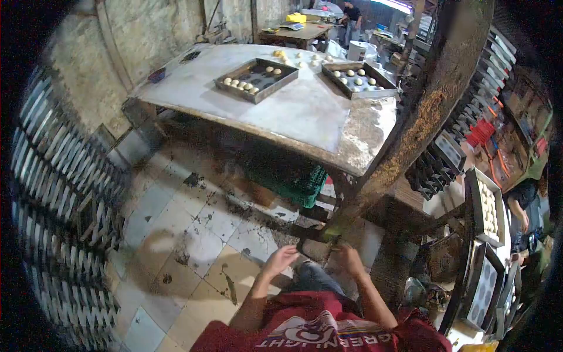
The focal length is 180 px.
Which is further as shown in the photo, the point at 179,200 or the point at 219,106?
the point at 179,200

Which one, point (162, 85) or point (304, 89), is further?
point (162, 85)

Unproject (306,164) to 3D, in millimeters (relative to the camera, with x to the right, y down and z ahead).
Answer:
(159, -119, 1405)

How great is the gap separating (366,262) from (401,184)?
2.901ft

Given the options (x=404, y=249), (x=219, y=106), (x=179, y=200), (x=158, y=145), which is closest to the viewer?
(x=219, y=106)

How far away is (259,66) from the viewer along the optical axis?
1149 mm

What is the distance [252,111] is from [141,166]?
213.5 cm

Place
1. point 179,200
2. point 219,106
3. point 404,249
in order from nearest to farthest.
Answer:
point 219,106, point 404,249, point 179,200

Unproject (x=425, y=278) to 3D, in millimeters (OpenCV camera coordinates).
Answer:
(987, 700, 841)

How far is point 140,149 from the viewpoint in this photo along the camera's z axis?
1.846 m

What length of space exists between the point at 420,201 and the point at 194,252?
7.679 feet

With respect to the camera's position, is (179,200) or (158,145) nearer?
(179,200)

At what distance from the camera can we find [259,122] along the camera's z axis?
0.867m

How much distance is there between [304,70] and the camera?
1.135 m

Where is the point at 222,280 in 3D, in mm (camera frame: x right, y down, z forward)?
(-517, 818, 1241)

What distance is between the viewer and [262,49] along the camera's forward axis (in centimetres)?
134.1

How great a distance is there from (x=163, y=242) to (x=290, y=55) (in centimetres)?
204.9

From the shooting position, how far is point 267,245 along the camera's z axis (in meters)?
1.447

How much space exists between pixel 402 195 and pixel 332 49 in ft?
9.632

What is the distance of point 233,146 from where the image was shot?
1696 millimetres

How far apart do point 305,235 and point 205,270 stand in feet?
3.046

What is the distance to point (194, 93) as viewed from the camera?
3.525ft

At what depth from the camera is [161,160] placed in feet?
6.312
